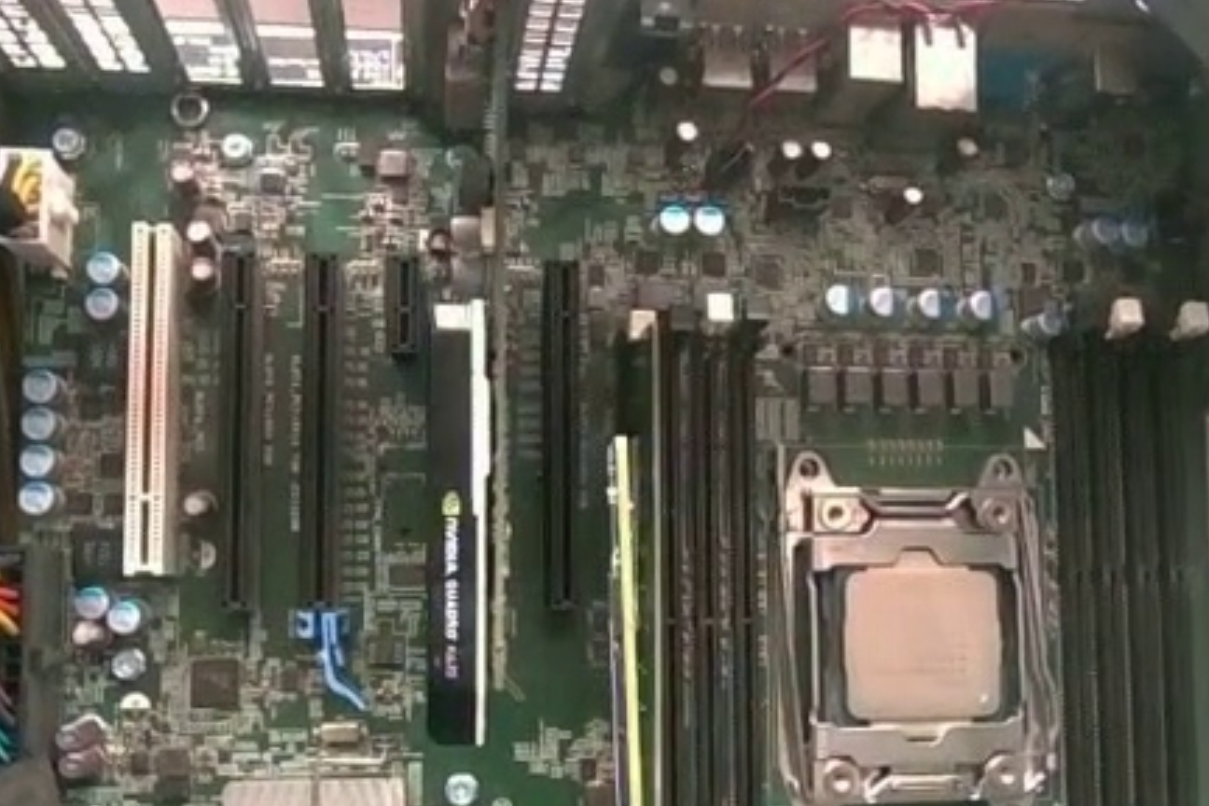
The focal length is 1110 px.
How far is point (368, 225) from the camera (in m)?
0.290
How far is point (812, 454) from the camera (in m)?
0.299
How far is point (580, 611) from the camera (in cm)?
29.0
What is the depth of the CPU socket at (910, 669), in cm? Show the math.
Real size ≈ 8.2 cm
Opposite edges: (899, 490), (919, 800)
Size in pixels = √((919 − 899)² + (800 − 490)²) = 311 px
Depth = focal length × real size ÷ size in pixels = 1110 × 8.2 ÷ 311 = 29.3 cm
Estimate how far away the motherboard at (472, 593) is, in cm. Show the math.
Real size ≈ 25.9 cm
Opposite edges: (73, 607), (1057, 573)
Size in pixels = √((1057 − 73)² + (607 − 573)²) = 985 px
Depth = focal length × real size ÷ size in pixels = 1110 × 25.9 ÷ 985 = 29.2 cm
